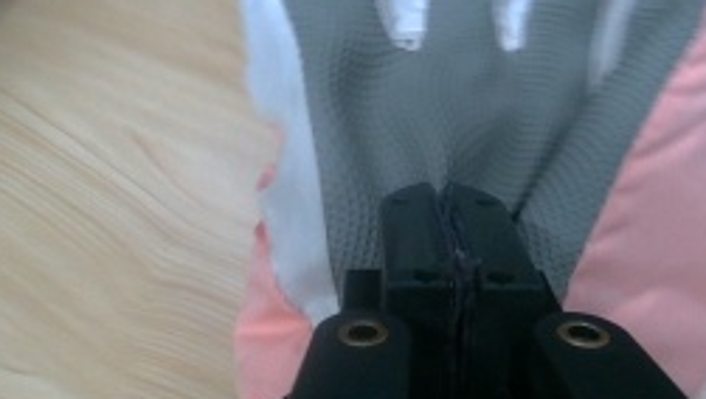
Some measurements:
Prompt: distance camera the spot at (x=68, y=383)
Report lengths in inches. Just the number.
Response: 8.2

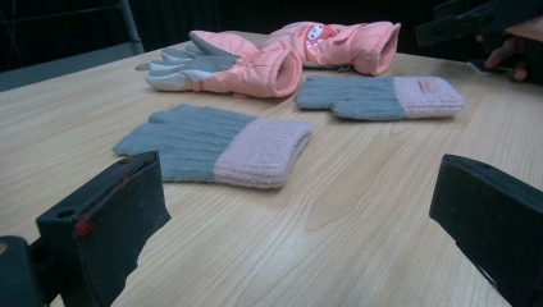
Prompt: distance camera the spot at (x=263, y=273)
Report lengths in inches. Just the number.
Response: 5.6

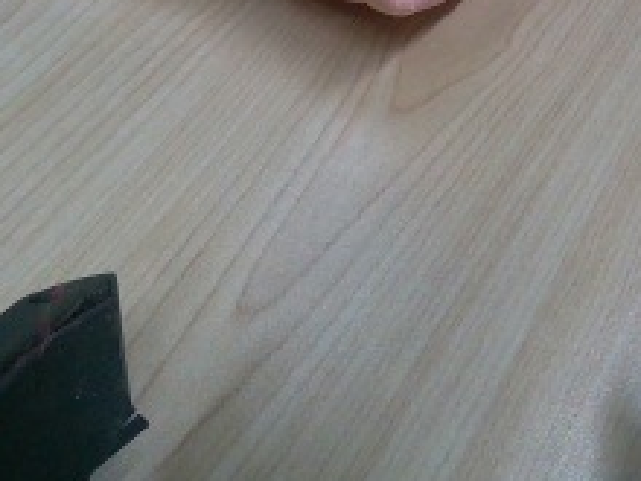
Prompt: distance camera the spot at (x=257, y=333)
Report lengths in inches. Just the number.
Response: 4.6

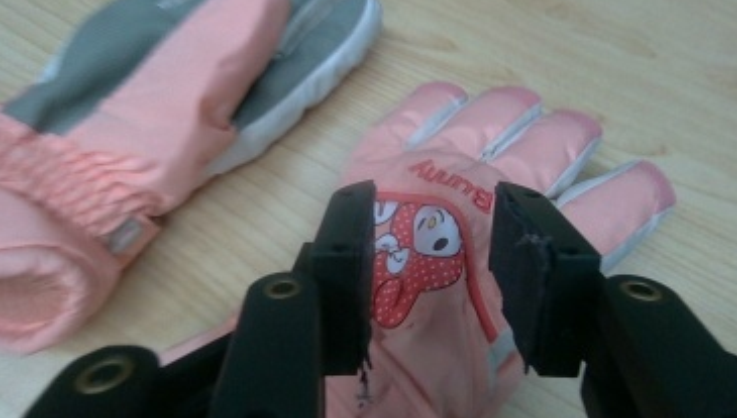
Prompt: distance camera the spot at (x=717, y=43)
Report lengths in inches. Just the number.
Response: 9.3

